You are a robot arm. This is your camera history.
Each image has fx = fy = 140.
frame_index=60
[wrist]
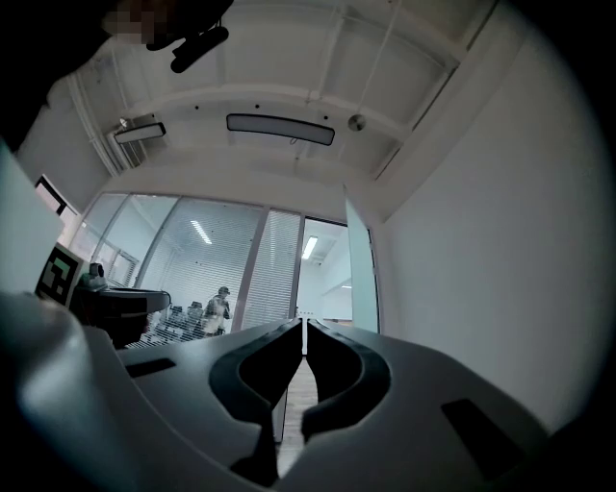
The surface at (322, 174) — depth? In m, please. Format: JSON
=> {"estimate_m": 2.18}
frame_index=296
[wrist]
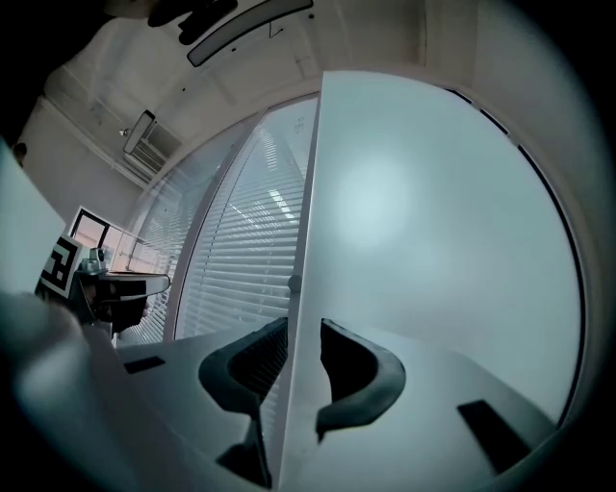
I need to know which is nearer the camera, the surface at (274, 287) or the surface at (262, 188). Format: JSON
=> {"estimate": "surface at (274, 287)"}
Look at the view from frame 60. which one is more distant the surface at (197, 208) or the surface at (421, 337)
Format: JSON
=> {"estimate": "surface at (197, 208)"}
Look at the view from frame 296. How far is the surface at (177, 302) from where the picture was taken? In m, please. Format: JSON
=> {"estimate_m": 0.35}
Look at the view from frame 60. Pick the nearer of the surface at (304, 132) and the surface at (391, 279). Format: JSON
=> {"estimate": "surface at (304, 132)"}
